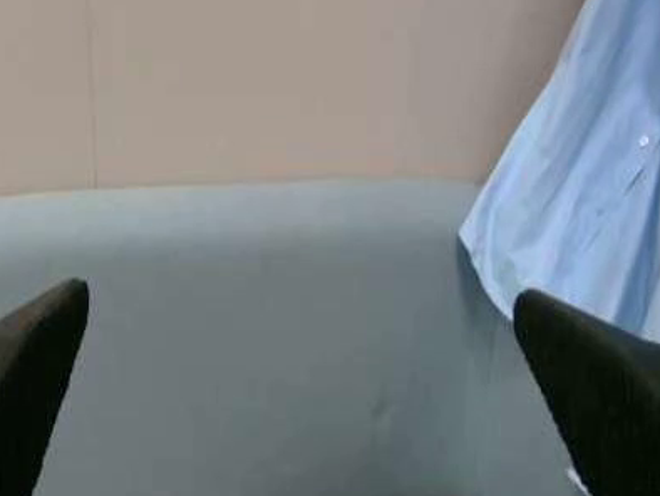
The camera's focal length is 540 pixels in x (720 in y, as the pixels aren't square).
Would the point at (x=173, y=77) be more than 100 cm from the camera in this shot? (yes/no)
no
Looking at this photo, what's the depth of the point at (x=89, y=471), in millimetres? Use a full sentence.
Measured from the camera, the point at (x=89, y=471) is 668 mm away.
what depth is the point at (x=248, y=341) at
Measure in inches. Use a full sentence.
From the viewpoint of this photo, the point at (x=248, y=341) is 29.0 in away.
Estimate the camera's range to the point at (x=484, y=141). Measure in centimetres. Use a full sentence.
In this image, the depth of the point at (x=484, y=141) is roughly 95.5 cm.
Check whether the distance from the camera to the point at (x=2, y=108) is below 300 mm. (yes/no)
no
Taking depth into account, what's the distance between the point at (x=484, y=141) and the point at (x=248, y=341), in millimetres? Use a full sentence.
Going straight from the point at (x=484, y=141) to the point at (x=248, y=341) covers 479 mm.
